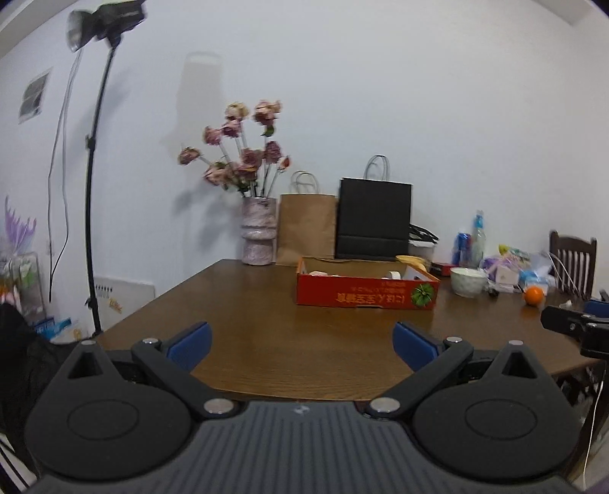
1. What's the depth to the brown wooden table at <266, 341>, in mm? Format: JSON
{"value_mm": 441}
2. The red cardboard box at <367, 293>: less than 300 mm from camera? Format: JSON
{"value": false}
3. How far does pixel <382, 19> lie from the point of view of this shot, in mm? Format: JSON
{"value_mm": 919}
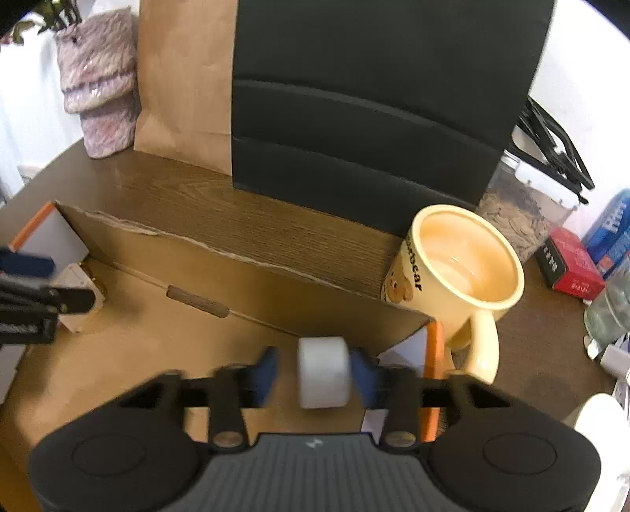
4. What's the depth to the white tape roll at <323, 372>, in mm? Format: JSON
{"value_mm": 153}
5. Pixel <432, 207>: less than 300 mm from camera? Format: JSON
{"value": true}
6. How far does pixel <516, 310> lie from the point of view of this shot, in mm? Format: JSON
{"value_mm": 255}
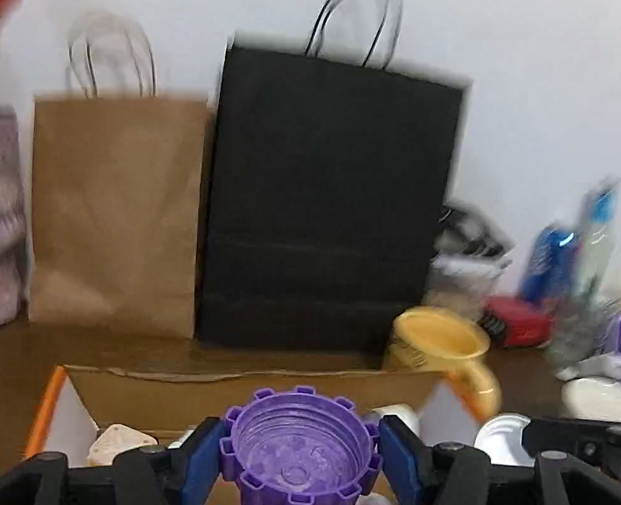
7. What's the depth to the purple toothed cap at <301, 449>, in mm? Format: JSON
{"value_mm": 145}
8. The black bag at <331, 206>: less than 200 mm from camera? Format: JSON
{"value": false}
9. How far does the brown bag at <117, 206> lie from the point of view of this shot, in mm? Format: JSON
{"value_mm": 482}
